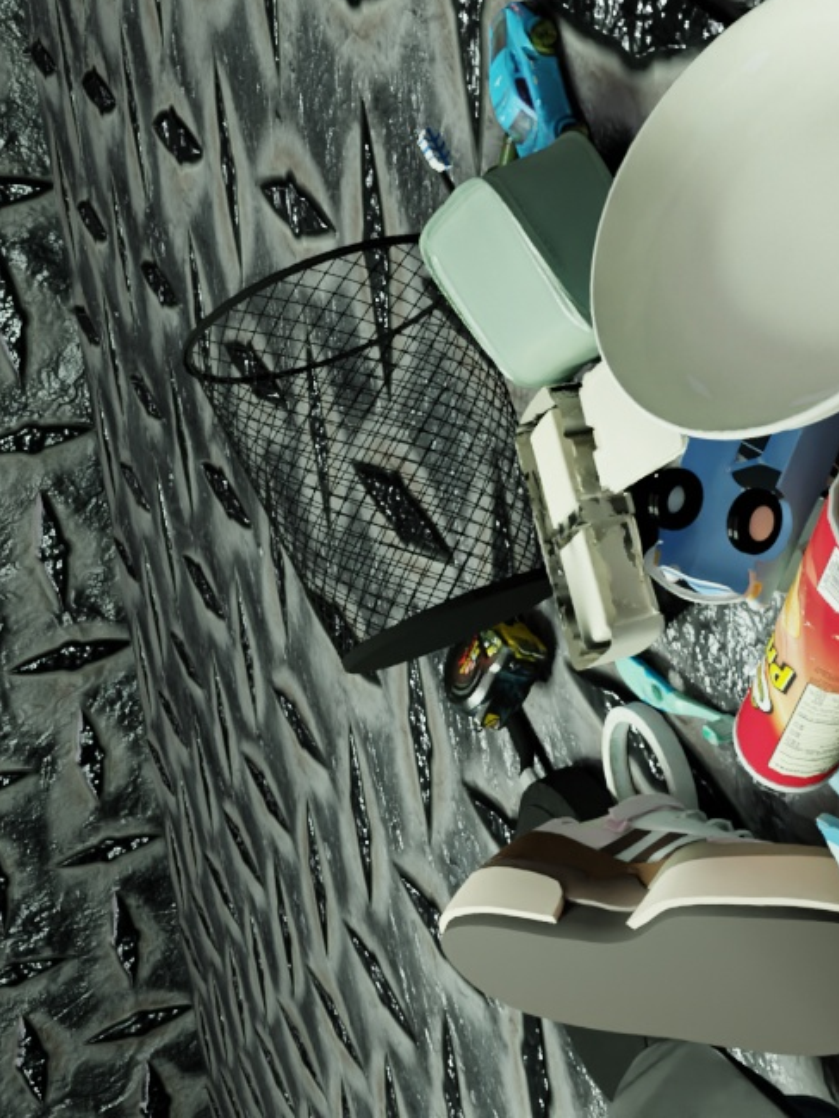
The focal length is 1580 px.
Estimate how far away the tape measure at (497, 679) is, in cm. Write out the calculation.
Edges: (453, 703), (535, 621)
True span ≈ 7.5 cm
Apparent span = √((535 - 453)² + (703 - 621)²) = 116 px
Depth = focal length × true span / apparent span = 1580 × 7.5 / 116 = 102.2 cm
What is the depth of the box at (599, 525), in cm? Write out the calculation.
Edges: (560, 386), (614, 662)
True span ≈ 14.3 cm
Apparent span = √((614 - 560)² + (662 - 386)²) = 281 px
Depth = focal length × true span / apparent span = 1580 × 14.3 / 281 = 80.4 cm
